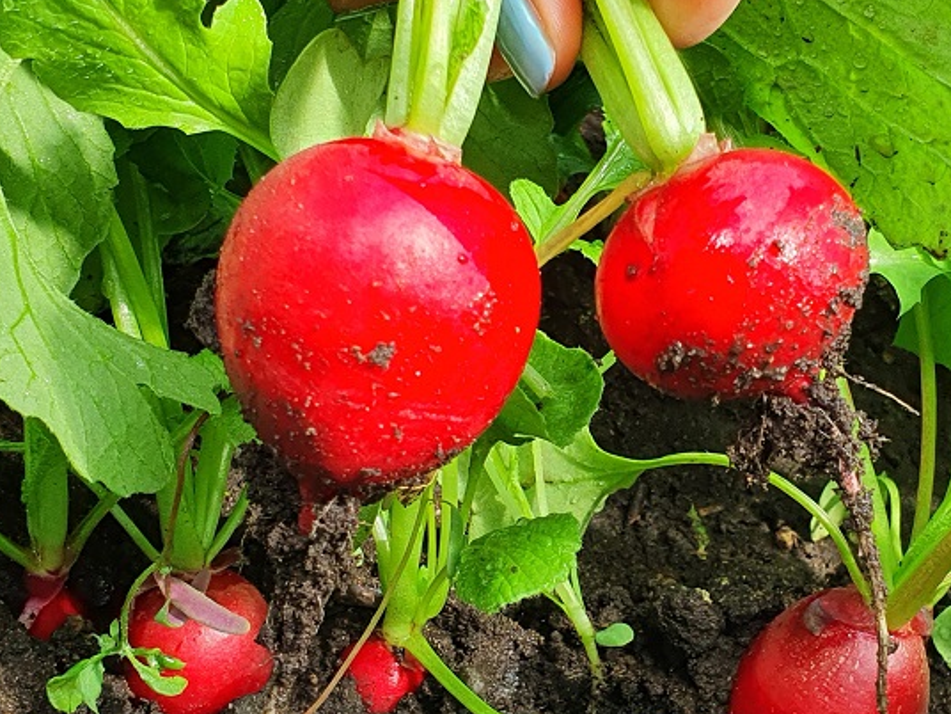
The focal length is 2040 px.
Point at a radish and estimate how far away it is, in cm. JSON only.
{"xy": [373, 309], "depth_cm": 25.6}
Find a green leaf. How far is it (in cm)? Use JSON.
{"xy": [7, 226], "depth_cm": 28.5}
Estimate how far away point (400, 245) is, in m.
0.26
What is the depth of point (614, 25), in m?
0.28
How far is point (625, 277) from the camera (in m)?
0.28
